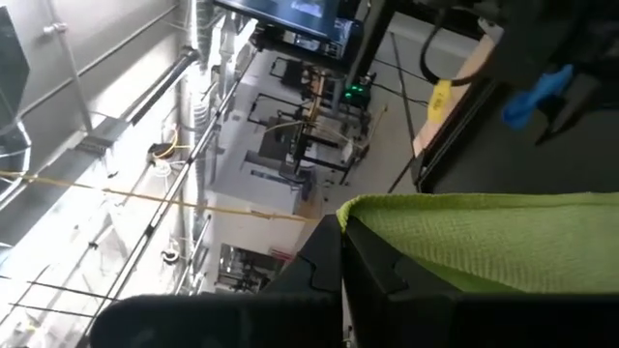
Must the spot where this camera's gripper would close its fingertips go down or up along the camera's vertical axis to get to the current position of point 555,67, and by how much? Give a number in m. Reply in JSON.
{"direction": "up", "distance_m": 0.097}

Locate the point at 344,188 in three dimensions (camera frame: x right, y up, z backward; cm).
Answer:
(54.2, -17.2, -512.3)

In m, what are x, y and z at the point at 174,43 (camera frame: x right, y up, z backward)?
(-2.075, 2.024, -4.708)

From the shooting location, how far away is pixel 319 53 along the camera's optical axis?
128.1 centimetres

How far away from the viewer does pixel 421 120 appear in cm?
302.9

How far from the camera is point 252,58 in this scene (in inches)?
214.74

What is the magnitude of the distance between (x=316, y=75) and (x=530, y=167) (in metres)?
5.199

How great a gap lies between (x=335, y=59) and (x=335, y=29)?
0.404ft

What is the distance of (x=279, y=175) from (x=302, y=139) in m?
1.060

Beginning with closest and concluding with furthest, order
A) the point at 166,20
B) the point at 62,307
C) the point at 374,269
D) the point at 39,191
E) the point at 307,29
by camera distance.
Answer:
the point at 374,269 < the point at 307,29 < the point at 39,191 < the point at 62,307 < the point at 166,20

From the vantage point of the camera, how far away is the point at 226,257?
5.660 m

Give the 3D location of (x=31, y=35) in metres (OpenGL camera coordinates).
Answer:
(-2.313, 1.176, -2.563)

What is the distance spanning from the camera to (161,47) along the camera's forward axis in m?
4.385

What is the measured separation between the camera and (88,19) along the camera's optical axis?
308.3 centimetres

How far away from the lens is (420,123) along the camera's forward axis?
3030 mm

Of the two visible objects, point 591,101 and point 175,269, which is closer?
point 591,101

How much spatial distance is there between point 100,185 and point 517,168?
4.051m

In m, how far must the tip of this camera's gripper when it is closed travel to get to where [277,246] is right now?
5.872

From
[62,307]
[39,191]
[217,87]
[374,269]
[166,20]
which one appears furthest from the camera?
[217,87]

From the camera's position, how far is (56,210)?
9.655 feet

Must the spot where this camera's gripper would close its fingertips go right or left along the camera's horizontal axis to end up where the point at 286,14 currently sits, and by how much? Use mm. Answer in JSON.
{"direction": "left", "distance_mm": 99}

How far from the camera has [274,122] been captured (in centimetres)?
510.7

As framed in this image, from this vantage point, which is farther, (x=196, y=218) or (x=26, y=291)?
(x=196, y=218)

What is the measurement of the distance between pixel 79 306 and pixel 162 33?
3.742 metres

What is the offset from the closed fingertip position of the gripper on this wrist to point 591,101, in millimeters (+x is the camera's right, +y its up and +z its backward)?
(198, 76, -121)

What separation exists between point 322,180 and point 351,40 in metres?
4.658
